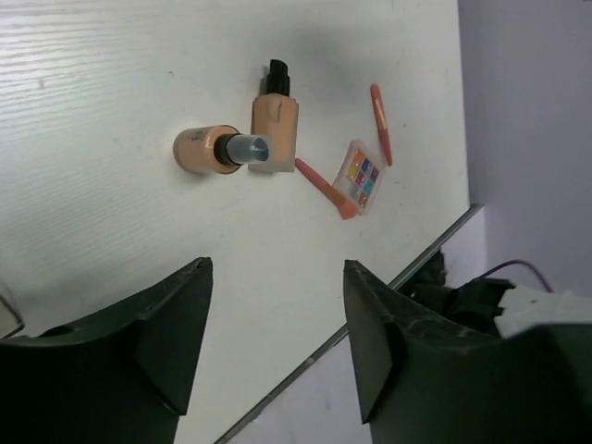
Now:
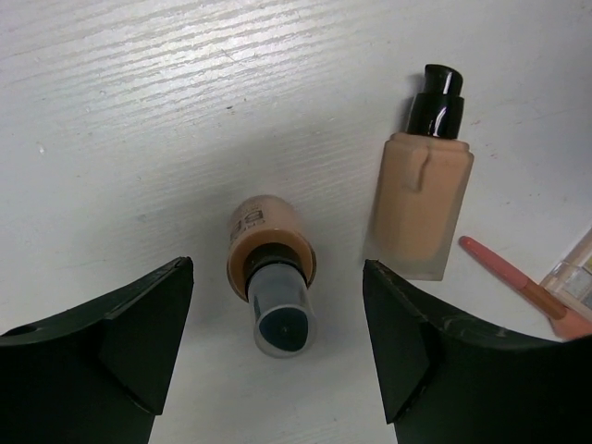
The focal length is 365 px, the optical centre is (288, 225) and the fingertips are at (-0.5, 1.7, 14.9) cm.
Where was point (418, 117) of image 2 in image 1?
[271, 85]
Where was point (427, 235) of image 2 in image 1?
[284, 146]
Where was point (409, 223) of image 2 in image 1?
[276, 139]
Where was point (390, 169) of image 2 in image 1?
[261, 112]
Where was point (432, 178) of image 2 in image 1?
[283, 115]
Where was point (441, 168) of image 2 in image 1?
[287, 109]
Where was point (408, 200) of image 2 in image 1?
[274, 126]
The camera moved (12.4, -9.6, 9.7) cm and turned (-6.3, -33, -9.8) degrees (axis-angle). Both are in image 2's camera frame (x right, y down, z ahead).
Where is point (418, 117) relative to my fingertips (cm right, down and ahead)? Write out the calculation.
Same point in image 1: (271, 85)
Lens distortion: small
With the camera's turn undone = (271, 85) rotated by (6.3, 33, 9.8) degrees = (544, 24)
Shift in x = 544 - 418 = 126 px
Pixels from centre = 544 - 288 = 256 px
Depth = (focal length * move right - pixels from centre * move ahead) / shift = (365 * 12.4 - 256 * 9.7) / 126 = (4526 - 2483.2) / 126 = 2042.8 / 126 = 16.2 cm
Right of the camera = (x - centre x) * depth / focal length = (418 - 288) * 16.2 / 365 = 5.8 cm
Down from the camera = (y - centre y) * depth / focal length = (117 - 225) * 16.2 / 365 = -4.8 cm
Offset = (right, down, depth) - fingertips = (5.8, -4.8, 16.2) - (-0.5, 1.7, 14.9) = (6.3, -6.5, 1.3) cm
Would closing now pinch that exact spot? no
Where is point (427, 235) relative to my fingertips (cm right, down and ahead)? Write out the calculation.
Same point in image 1: (284, 146)
Lens distortion: small
With the camera's turn undone = (284, 146) rotated by (6.3, 33, 9.8) degrees = (546, 103)
Shift in y = 103 - 235 = -132 px
Pixels from centre = 103 - 225 = -122 px
Depth = (focal length * move down - pixels from centre * move ahead) / shift = (365 * (-9.6) - (-122) * 9.7) / (-132) = (-3504 - (-1183.4)) / (-132) = -2320.6 / (-132) = 17.6 cm
Right of the camera = (x - centre x) * depth / focal length = (427 - 288) * 17.6 / 365 = 6.7 cm
Down from the camera = (y - centre y) * depth / focal length = (235 - 225) * 17.6 / 365 = 0.5 cm
Offset = (right, down, depth) - fingertips = (6.7, 0.5, 17.6) - (-0.5, 1.7, 14.9) = (7.2, -1.2, 2.7) cm
Would closing now pinch that exact spot? no
